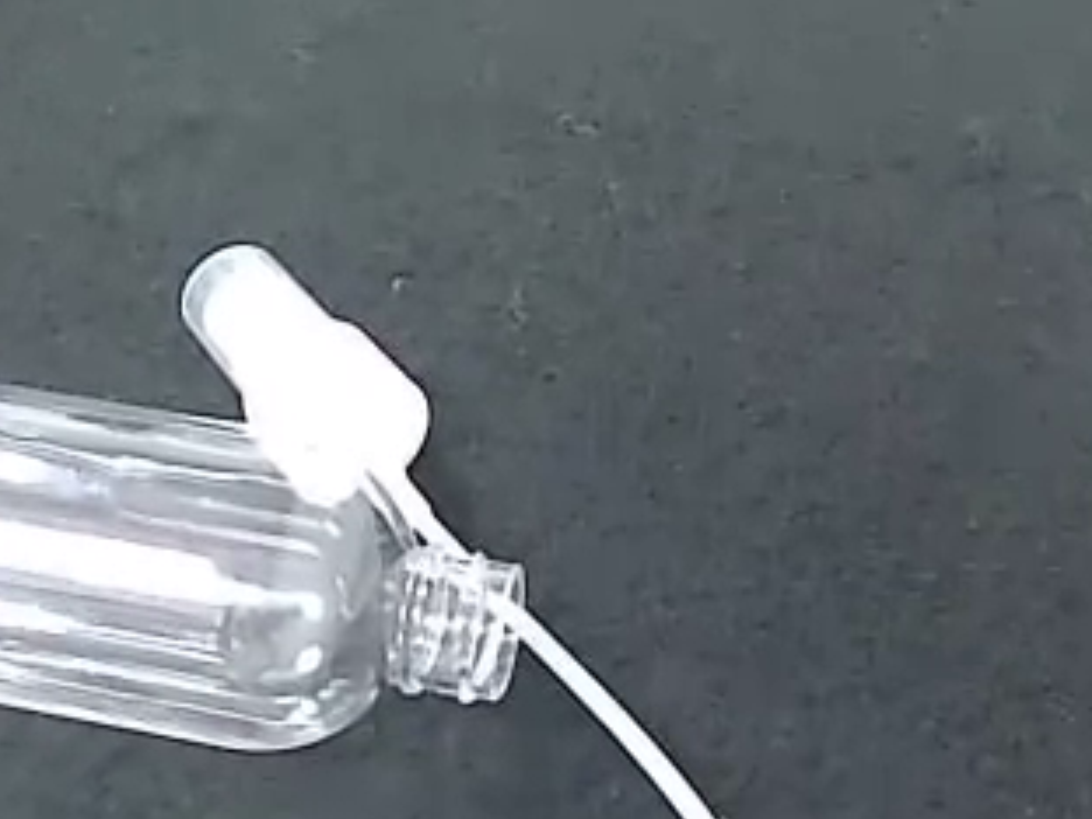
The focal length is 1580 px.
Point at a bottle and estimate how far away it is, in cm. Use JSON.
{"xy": [92, 561], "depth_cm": 20.0}
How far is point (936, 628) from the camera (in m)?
0.227
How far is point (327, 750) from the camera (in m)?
0.215
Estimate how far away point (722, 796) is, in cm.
21.2
